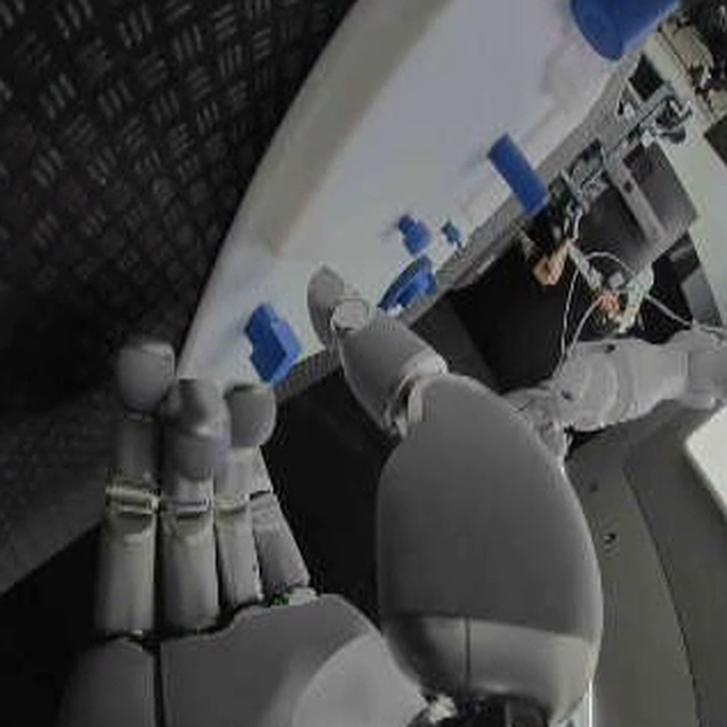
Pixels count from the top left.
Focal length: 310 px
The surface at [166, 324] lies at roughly ten centimetres from the camera.
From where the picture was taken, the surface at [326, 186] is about eight centimetres away.
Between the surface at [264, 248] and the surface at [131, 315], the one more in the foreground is the surface at [131, 315].
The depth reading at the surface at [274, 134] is eight centimetres.
